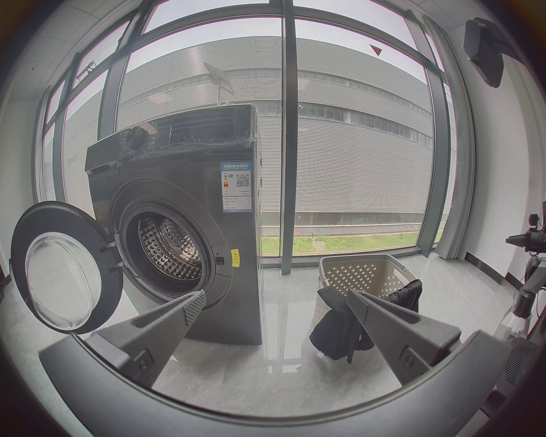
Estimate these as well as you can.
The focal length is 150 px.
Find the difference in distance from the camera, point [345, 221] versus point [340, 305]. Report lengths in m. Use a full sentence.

Point [345, 221] is farther from the camera than point [340, 305] by 0.716 meters.

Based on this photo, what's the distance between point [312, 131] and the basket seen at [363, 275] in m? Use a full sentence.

As the crow flies, point [312, 131] to the basket seen at [363, 275] is 0.888 meters.

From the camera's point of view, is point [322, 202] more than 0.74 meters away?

Yes

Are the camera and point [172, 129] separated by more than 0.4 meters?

No

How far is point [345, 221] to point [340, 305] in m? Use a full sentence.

From point [345, 221] to point [340, 305] it is 0.836 meters.

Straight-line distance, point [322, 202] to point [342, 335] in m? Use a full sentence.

The straight-line distance between point [322, 202] and point [342, 335] is 0.814 meters.

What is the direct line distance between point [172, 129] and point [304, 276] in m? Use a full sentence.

The segment joining point [172, 129] and point [304, 276] has a length of 1.049 meters.

